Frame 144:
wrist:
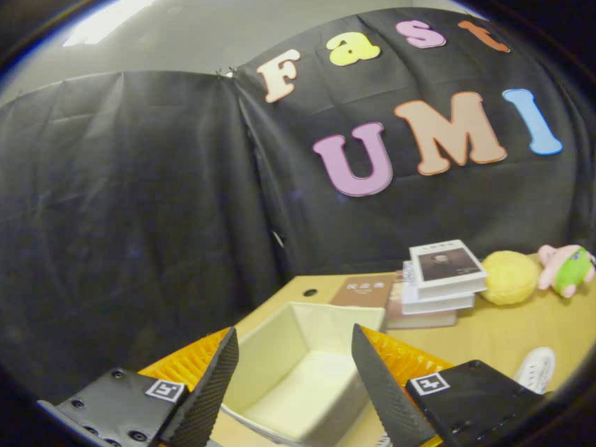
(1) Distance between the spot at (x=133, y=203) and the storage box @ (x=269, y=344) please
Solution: Roughly 72.7cm.
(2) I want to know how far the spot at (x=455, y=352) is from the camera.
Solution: Roughly 30.8cm.
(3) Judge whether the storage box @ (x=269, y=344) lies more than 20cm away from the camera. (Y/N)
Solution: Y.
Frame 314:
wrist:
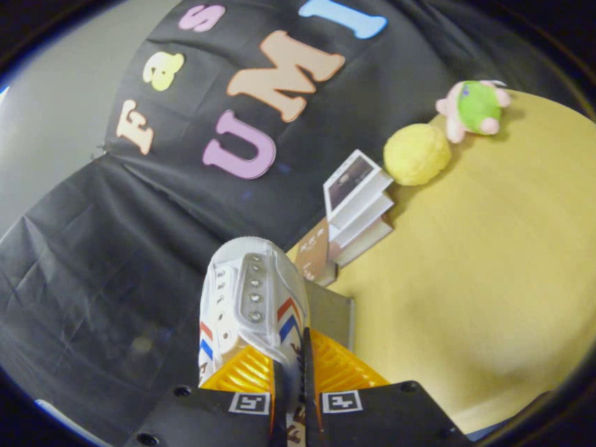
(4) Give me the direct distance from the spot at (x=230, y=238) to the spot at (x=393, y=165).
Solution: Roughly 97.0cm.
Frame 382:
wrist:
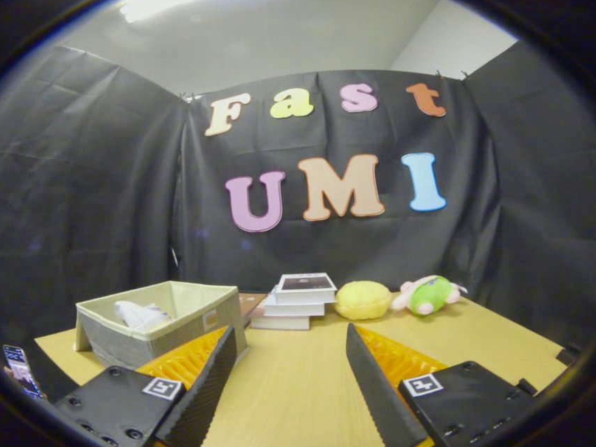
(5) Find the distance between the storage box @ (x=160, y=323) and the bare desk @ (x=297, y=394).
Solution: Roughly 26.9cm.
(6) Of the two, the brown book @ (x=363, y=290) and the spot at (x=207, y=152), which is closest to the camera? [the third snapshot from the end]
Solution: The brown book @ (x=363, y=290).
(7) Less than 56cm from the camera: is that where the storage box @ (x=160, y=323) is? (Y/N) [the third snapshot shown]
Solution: Y.
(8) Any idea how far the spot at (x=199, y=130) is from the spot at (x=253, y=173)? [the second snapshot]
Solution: Roughly 37.2cm.
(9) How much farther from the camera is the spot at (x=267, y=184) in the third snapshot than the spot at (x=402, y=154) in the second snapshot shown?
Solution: 74.7cm.
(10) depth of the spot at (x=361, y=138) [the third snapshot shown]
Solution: Roughly 111.2cm.
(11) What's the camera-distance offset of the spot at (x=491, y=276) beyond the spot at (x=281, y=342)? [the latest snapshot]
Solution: Roughly 32.9cm.
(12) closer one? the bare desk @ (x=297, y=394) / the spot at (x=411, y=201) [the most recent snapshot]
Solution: The bare desk @ (x=297, y=394).
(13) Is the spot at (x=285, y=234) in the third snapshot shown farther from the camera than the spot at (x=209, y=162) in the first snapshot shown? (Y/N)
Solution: Y.
